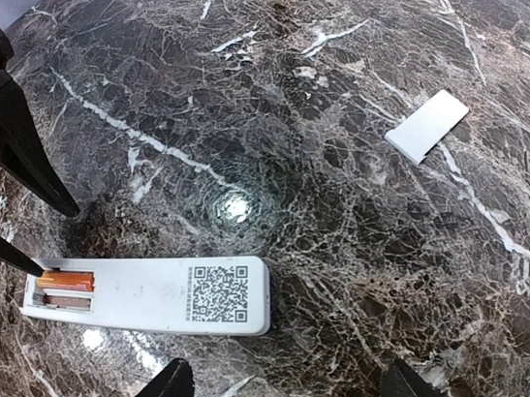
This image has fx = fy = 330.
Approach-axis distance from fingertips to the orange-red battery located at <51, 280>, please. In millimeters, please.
58 mm forward.

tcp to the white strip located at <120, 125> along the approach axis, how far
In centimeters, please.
15.8 cm.

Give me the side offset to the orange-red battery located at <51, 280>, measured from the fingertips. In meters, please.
Approximately 0.134 m to the left.

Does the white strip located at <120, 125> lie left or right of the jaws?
left

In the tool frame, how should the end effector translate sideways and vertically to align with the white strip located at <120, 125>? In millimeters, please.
Move 122 mm to the left and 49 mm up.

